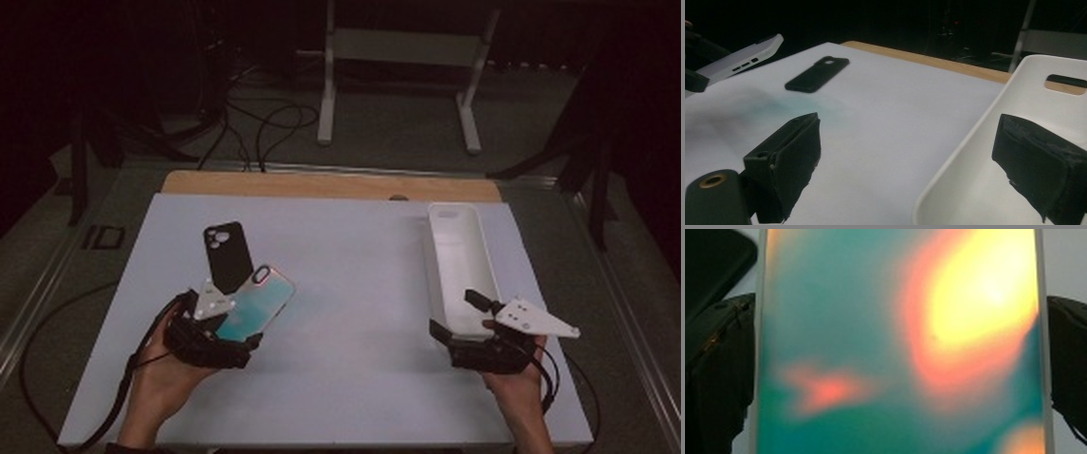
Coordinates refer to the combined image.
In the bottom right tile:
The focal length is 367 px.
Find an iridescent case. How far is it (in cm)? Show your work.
Location: (904, 297)
Edges: (756, 304), (1045, 304)
Span in the image = 1045 - 756 = 289 px
Real span: about 6.5 cm
Distance = focal length * real span / span in the image = 367 * 6.5 / 289 = 8.3 cm
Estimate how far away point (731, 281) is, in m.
0.216
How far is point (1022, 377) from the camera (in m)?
0.081
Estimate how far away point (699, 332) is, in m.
0.075
